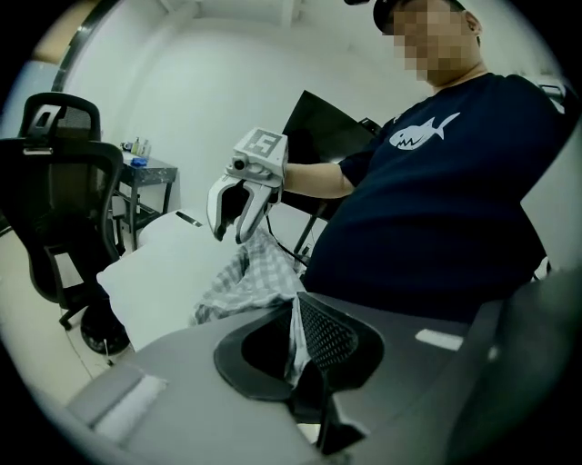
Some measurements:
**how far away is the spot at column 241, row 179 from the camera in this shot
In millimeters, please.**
216mm

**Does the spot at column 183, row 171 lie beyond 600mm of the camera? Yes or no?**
Yes

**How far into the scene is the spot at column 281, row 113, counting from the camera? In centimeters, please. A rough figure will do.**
99cm

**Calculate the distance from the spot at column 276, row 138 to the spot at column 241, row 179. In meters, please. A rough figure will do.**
0.09m

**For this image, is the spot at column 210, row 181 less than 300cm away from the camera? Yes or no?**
Yes

